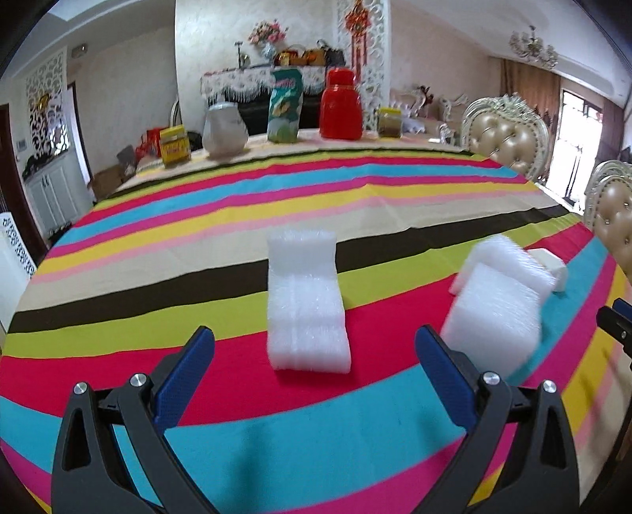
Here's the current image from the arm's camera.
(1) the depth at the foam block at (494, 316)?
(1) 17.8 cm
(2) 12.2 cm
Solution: (2) 12.2 cm
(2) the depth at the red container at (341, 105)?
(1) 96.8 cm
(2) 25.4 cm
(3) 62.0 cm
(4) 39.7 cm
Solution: (3) 62.0 cm
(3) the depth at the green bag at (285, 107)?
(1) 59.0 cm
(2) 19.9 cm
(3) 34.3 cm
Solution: (1) 59.0 cm
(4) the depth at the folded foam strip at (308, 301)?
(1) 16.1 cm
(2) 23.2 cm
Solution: (1) 16.1 cm
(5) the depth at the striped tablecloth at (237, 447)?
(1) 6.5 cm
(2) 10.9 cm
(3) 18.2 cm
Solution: (2) 10.9 cm
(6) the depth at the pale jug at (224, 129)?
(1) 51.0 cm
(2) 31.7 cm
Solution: (1) 51.0 cm
